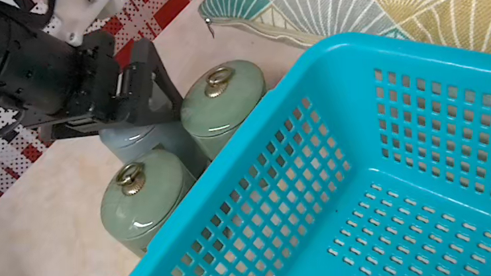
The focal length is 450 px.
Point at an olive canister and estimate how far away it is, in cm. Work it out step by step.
Pixel: (148, 186)
Endpoints: (114, 237), (172, 153)
Size in the image = sqrt((172 - 114)**2 + (237 - 153)**2) = 102 px
Physical size ~ 7.8 cm
Distance from the camera = focal length * physical size / size in the image = 450 * 7.8 / 102 = 34.4 cm
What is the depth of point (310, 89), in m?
0.335
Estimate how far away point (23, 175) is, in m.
0.635
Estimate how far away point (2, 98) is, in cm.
32.5
